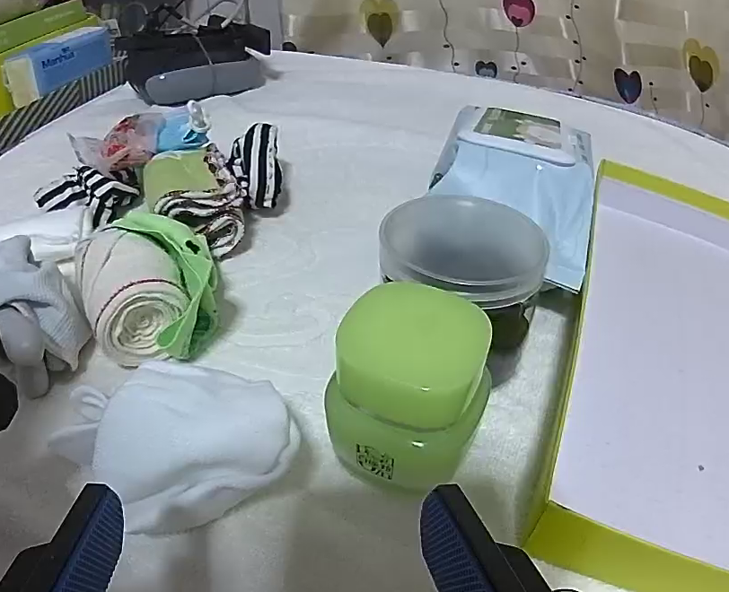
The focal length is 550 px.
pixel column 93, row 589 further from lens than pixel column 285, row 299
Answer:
no
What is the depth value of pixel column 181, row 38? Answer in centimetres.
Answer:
51.9
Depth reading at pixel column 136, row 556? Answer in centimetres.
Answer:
16.3
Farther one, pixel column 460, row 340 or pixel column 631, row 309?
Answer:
pixel column 631, row 309
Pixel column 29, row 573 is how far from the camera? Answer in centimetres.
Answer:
7.0
